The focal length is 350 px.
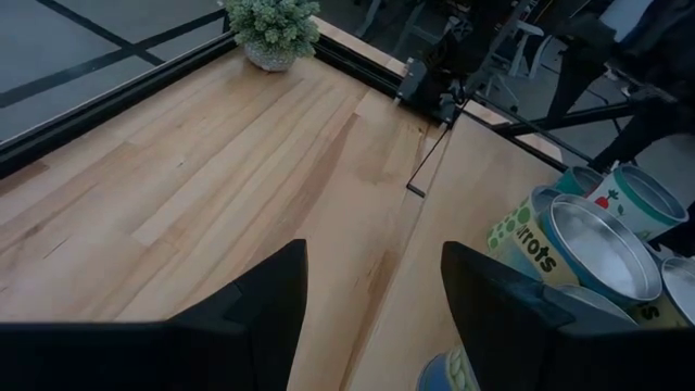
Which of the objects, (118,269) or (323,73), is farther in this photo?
(323,73)

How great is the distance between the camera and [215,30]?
2.406 m

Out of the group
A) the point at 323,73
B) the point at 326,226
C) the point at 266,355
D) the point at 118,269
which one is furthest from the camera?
the point at 323,73

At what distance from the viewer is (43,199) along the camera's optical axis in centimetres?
34.5

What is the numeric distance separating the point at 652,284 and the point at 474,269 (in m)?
0.162

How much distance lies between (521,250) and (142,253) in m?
0.336

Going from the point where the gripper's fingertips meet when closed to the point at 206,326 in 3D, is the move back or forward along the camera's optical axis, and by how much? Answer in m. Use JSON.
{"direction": "back", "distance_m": 0.052}

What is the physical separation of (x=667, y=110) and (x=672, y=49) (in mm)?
73

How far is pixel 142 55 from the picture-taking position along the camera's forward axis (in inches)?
77.87

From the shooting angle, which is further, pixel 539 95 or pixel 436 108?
pixel 539 95

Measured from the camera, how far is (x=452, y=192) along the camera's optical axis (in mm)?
342

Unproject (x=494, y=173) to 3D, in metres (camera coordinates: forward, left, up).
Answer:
(0.396, -0.163, 0.029)

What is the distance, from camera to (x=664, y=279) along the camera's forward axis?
19.0cm

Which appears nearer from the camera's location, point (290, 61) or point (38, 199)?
point (38, 199)

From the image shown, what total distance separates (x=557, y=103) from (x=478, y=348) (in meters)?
0.380

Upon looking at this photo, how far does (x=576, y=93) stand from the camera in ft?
1.195

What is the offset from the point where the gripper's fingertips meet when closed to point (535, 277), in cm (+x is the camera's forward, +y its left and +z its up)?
(8.3, -9.2, -2.4)

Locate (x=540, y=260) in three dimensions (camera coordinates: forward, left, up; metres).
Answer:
(0.192, -0.104, -0.034)

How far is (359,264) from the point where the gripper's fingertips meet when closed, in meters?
0.328

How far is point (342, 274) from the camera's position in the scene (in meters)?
0.414

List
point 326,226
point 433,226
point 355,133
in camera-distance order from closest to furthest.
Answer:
point 433,226
point 326,226
point 355,133

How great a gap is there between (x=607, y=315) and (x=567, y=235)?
5.66 inches

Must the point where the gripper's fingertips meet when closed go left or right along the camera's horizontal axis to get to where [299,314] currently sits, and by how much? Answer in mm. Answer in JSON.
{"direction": "left", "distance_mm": 23}

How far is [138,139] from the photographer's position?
0.437 metres

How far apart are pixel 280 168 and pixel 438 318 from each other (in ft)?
1.050

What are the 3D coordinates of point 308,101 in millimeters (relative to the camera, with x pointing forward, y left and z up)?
(626, 73, 173)

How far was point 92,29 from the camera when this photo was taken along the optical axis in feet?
6.473
